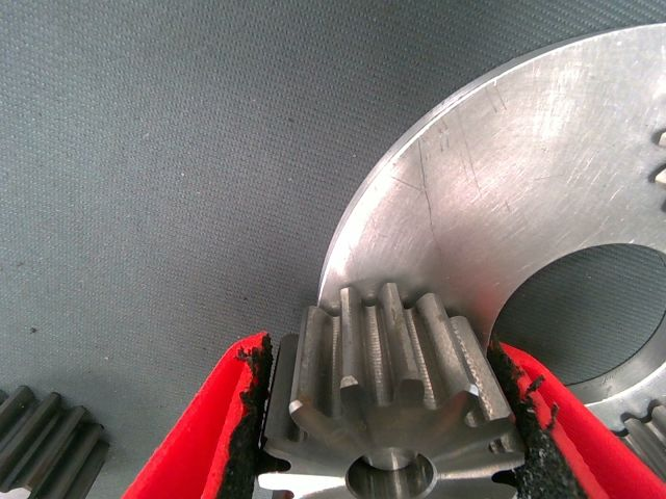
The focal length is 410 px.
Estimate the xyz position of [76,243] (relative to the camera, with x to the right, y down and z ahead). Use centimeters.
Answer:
(-6.2, -0.3, 9.4)

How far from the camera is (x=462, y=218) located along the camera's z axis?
86mm

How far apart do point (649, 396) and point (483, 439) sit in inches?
2.85

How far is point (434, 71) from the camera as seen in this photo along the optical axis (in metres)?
0.081

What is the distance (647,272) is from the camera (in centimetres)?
10.2

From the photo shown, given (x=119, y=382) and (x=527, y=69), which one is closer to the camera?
(x=527, y=69)

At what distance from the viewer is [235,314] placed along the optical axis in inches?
4.14

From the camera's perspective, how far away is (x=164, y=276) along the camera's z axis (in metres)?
0.099

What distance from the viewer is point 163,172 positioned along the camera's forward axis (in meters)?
0.088

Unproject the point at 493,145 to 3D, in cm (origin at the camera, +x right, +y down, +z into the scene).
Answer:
(3.0, -2.2, 8.0)

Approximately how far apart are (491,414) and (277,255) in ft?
0.187

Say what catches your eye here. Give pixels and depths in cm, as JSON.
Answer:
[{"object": "smaller gear", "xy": [391, 363], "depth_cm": 7.2}]

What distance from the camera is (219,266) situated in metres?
0.099

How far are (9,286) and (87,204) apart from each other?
3.2 cm

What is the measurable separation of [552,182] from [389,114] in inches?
1.43

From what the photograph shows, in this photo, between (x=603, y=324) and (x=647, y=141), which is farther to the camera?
(x=603, y=324)

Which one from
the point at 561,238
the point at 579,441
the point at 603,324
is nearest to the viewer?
the point at 579,441

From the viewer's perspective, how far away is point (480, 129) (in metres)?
0.079
